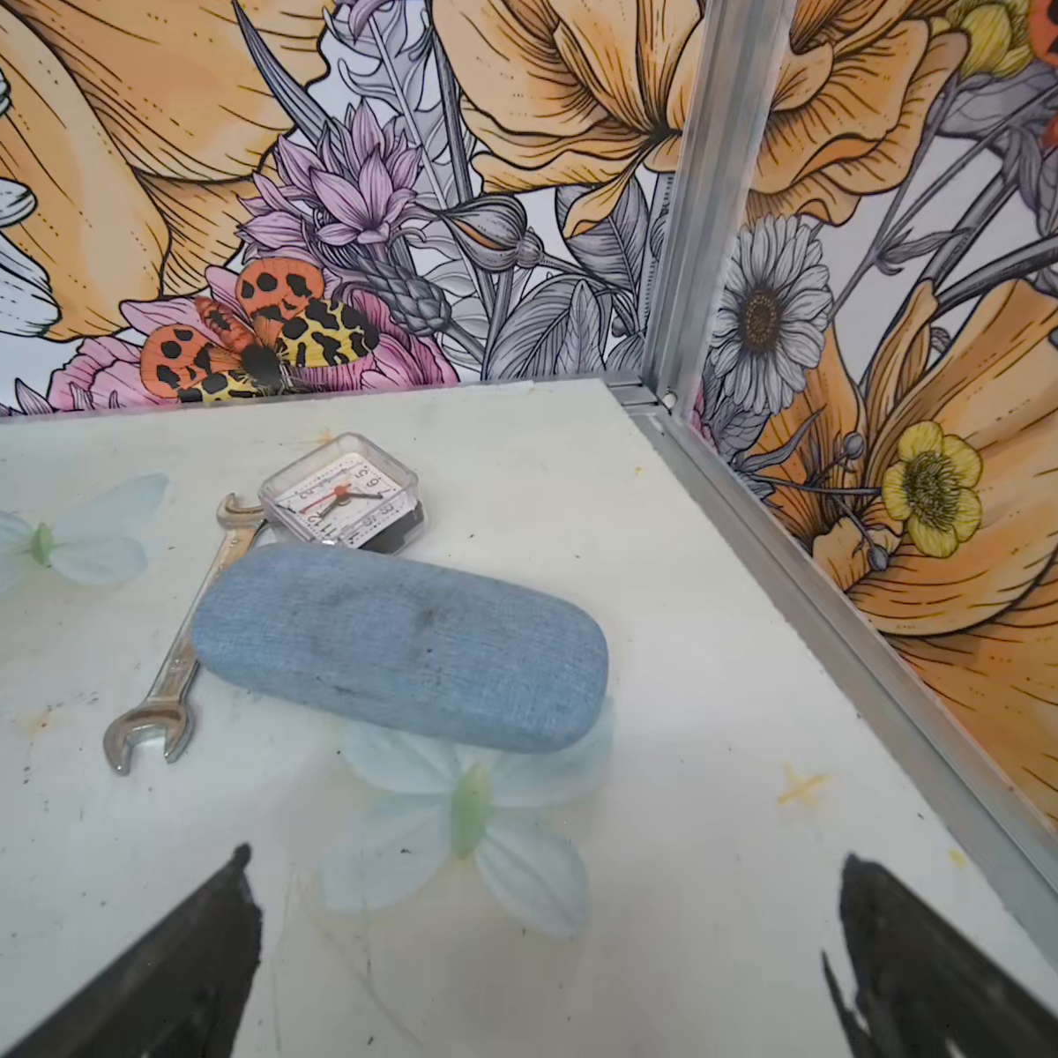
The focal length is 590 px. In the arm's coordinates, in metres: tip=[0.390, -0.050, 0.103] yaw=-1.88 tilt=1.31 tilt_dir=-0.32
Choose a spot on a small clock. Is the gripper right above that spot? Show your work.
Small clock: at (344, 497)
Where the gripper would land: (515, 1054)
Error right in the image ≈ -0.088 m
Error up in the image ≈ 0.190 m
Image right, in the arm's axes = (cos(yaw), sin(yaw)) = (cos(-1.88), sin(-1.88)) = (-0.304, -0.953)
Image up, in the arm's axes = (-sin(yaw), cos(yaw)) = (0.953, -0.304)
Move = error right × image right + error up × image up = -0.088 × (-0.304, -0.953) + 0.190 × (0.953, -0.304) = (0.208, 0.026) m
Goal = tip + move = (0.390, -0.050) + (0.208, 0.026) = (0.598, -0.024) m
Length of the move = √(0.208² + 0.026²) = 0.210 m
Lined up (within 0.02 m)? 0.210 ≥ 0.02, so no
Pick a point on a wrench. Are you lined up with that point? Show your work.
Wrench: at (161, 714)
Where the gripper would land: (515, 1054)
Error right in the image ≈ -0.132 m
Error up in the image ≈ 0.092 m
Image right, in the arm's axes = (cos(yaw), sin(yaw)) = (cos(-1.88), sin(-1.88)) = (-0.304, -0.953)
Image up, in the arm's axes = (-sin(yaw), cos(yaw)) = (0.953, -0.304)
Move = error right × image right + error up × image up = -0.132 × (-0.304, -0.953) + 0.092 × (0.953, -0.304) = (0.128, 0.098) m
Goal = tip + move = (0.390, -0.050) + (0.128, 0.098) = (0.518, 0.048) m
Length of the move = √(0.128² + 0.098²) = 0.161 m
Lined up (within 0.02 m)? 0.161 ≥ 0.02, so no
